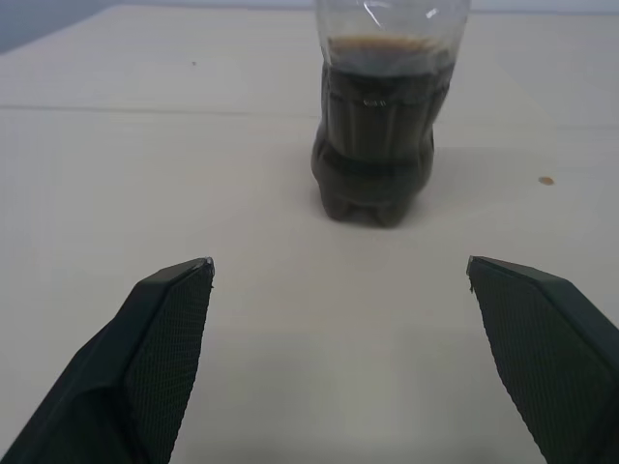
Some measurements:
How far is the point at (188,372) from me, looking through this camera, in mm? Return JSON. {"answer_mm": 81}
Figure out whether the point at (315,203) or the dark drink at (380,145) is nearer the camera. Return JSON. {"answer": "dark drink at (380,145)"}
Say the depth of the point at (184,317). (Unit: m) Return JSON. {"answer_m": 0.080}
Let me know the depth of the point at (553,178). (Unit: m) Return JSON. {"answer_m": 0.236}
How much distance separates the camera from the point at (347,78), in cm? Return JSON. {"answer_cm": 16.0}
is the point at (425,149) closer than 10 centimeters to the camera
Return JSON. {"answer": false}
